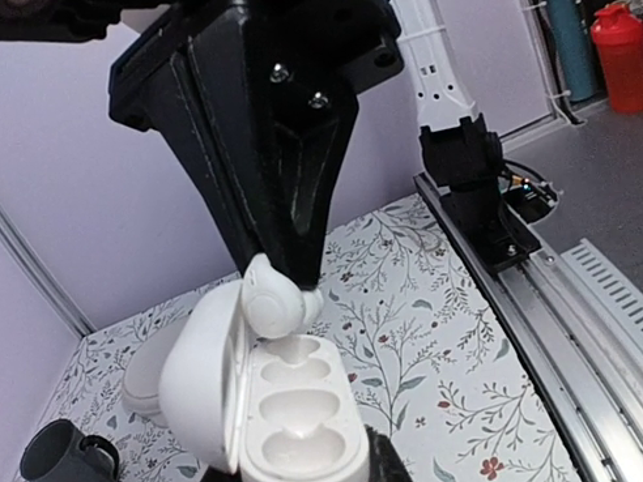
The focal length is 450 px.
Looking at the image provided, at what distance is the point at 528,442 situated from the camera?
29.4 cm

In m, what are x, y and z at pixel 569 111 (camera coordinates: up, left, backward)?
(0.219, -0.429, -0.667)

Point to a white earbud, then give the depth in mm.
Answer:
(276, 301), 110 mm

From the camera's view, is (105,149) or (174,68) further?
(105,149)

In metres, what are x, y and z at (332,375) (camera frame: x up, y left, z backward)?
(-0.029, -0.002, -0.092)

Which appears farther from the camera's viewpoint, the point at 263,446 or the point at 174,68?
the point at 174,68

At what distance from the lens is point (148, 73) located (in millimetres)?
129

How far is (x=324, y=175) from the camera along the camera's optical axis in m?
0.143

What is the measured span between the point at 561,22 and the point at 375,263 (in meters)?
0.512

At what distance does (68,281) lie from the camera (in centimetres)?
80.0

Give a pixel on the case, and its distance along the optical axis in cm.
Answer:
(298,449), 7.3 cm

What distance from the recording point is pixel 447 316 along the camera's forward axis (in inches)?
17.73

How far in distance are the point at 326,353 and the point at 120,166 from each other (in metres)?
0.701

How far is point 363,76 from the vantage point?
0.153 metres

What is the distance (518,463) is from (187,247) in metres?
0.642

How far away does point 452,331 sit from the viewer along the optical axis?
43.1 centimetres

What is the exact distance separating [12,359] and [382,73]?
0.796m

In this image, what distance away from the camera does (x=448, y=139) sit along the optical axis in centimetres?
46.2

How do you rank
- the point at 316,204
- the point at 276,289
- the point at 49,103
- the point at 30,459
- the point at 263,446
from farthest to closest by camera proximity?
the point at 49,103
the point at 30,459
the point at 316,204
the point at 276,289
the point at 263,446
